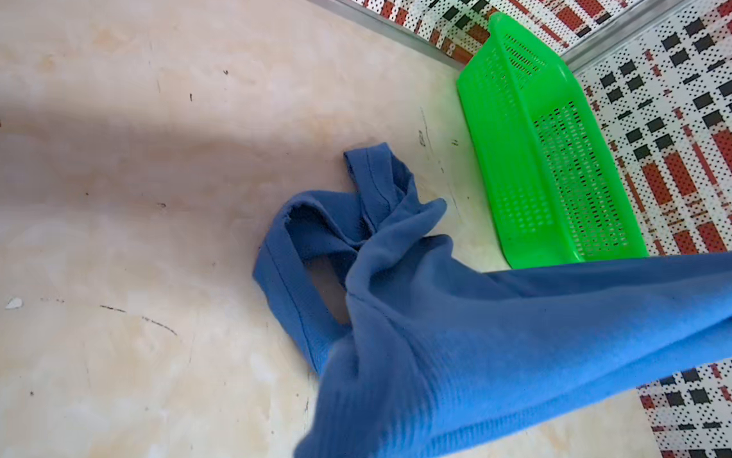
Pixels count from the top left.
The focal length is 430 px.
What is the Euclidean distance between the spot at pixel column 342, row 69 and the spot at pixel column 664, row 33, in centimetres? Approx. 60.1 cm.
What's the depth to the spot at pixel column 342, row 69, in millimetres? Approx. 492 mm.
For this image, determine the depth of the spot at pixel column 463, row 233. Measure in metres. Approx. 0.542 m.
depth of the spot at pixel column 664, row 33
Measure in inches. Approx. 29.5 in.
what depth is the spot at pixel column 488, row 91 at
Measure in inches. Approx. 23.8 in.
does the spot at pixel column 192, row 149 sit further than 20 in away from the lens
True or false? False.
